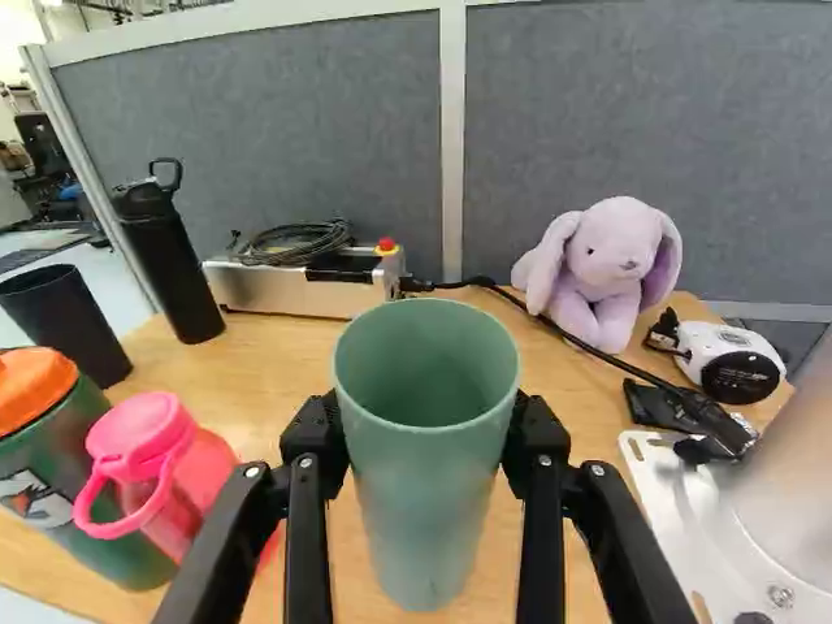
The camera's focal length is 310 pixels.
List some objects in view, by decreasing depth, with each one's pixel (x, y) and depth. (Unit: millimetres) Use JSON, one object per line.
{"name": "coiled black cable", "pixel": [290, 245], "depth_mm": 564}
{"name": "white and black device", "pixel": [346, 282], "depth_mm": 497}
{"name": "purple bunny plush toy", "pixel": [592, 271], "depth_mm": 402}
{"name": "black water bottle", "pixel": [151, 224], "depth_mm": 401}
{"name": "white and black device", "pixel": [732, 364], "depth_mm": 347}
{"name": "pink water bottle", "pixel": [168, 471], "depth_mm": 162}

